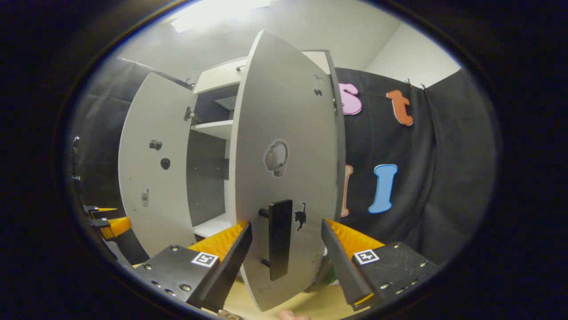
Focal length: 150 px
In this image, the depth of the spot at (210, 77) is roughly 0.42 m.
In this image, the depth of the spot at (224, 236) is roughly 0.11 m.
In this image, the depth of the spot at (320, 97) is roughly 0.28 m.
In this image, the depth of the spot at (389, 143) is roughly 0.61 m.
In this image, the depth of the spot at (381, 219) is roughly 0.62 m.
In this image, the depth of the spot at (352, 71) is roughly 0.65 m.
